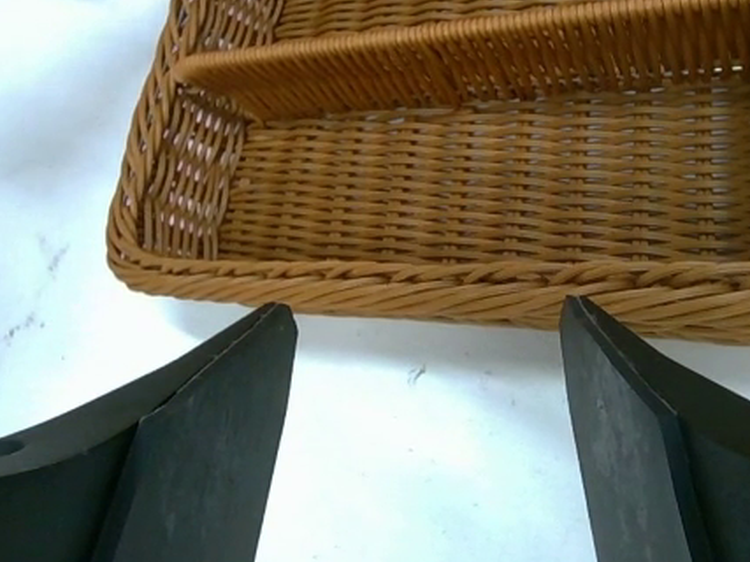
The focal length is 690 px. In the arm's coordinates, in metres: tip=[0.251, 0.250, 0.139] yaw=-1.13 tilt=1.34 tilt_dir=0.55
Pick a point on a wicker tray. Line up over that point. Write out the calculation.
Wicker tray: pixel (694, 183)
Where the gripper would land: (580, 405)
Offset right in the image: about 0.052 m
Offset up in the image: about 0.072 m
Image right, in the arm's axes = (cos(yaw), sin(yaw)) = (cos(-1.13), sin(-1.13)) = (0.427, -0.904)
Image up, in the arm's axes = (-sin(yaw), cos(yaw)) = (0.904, 0.427)
Move = offset right * image right + offset up * image up = 0.052 * (0.427, -0.904) + 0.072 * (0.904, 0.427) = (0.087, -0.016) m
Target = tip + move = (0.251, 0.250) + (0.087, -0.016) = (0.338, 0.234) m
Distance to move = sqrt(0.087^2 + (-0.016)^2) = 0.088 m
Lined up already (within 0.02 m)? 0.088 >= 0.02, so no
